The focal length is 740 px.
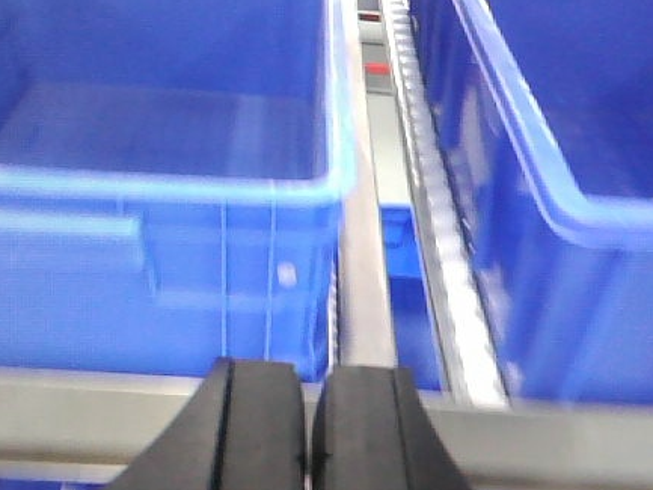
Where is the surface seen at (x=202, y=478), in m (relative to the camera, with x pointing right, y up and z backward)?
(-0.014, -0.027, -0.086)

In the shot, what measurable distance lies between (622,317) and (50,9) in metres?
0.581

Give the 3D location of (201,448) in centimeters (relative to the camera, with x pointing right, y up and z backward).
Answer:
(-1.6, -2.6, -9.3)

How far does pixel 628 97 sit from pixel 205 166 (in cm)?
46.3

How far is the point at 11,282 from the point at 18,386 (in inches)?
3.38

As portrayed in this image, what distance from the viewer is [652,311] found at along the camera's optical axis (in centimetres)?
44.0

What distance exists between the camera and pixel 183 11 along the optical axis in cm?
71.9

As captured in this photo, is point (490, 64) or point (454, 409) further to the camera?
point (490, 64)

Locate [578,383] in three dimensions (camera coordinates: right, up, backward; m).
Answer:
(0.156, -0.086, -0.470)

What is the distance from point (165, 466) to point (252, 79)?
70.3 centimetres

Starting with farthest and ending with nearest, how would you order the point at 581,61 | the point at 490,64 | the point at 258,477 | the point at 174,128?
the point at 581,61, the point at 174,128, the point at 490,64, the point at 258,477

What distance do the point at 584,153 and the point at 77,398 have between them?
0.546 metres

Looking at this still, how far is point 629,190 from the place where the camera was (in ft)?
2.339

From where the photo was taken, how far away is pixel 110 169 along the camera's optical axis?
0.655 metres

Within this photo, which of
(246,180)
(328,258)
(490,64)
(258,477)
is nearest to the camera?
(258,477)

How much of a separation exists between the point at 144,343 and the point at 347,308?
0.447 feet

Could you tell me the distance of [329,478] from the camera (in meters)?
0.094

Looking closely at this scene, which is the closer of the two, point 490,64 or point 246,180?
point 490,64

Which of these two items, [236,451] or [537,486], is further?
[537,486]

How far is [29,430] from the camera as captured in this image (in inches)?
18.57

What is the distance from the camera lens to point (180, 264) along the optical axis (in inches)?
15.99

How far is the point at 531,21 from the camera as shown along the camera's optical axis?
0.773 metres

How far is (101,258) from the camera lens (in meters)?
0.397
